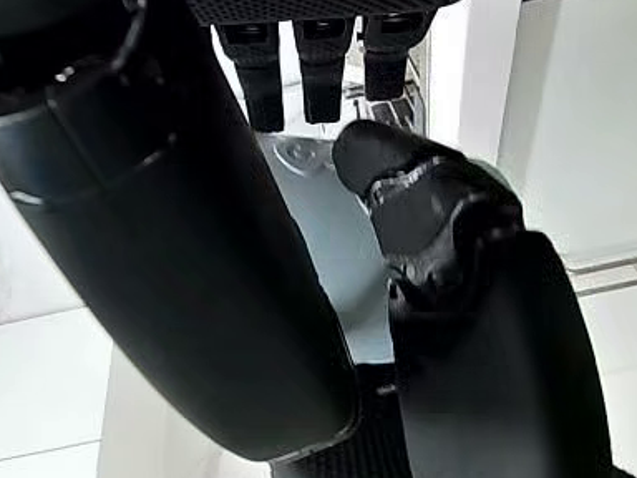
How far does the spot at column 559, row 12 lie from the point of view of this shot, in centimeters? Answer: 40.8 cm
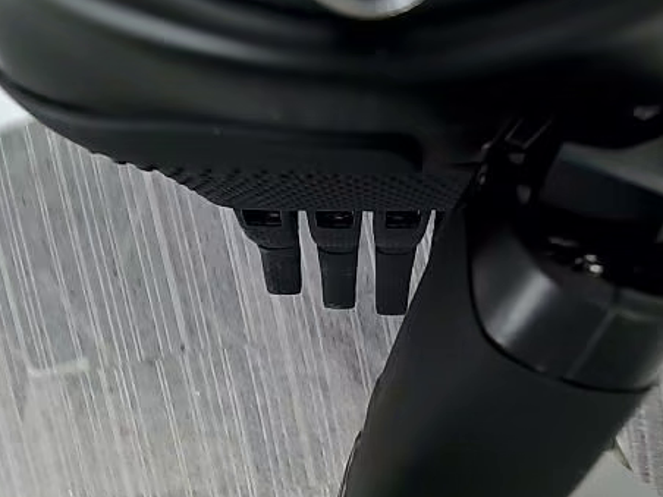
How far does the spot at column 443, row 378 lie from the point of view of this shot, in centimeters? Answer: 7.1 cm
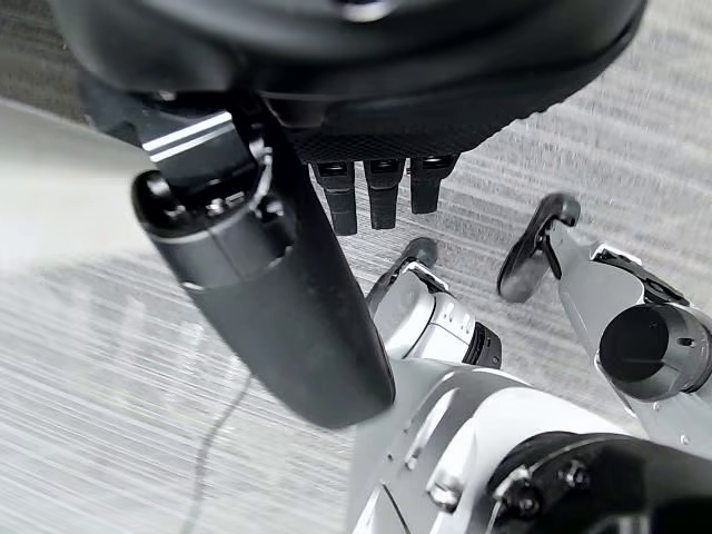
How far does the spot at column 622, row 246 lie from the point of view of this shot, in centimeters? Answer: 59.8 cm
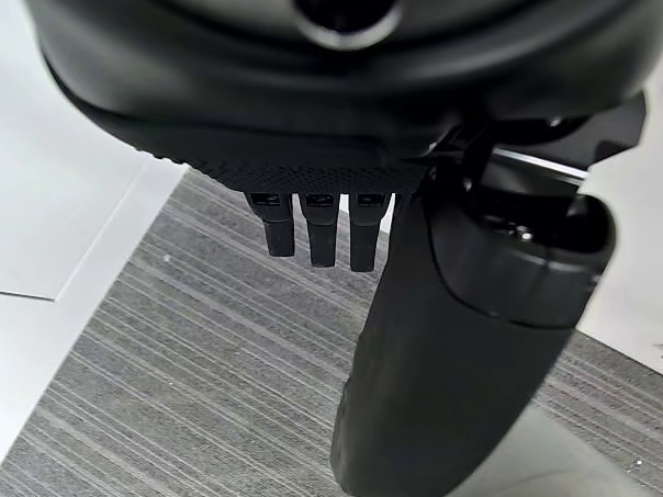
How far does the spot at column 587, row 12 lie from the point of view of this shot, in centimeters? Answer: 4.1 cm
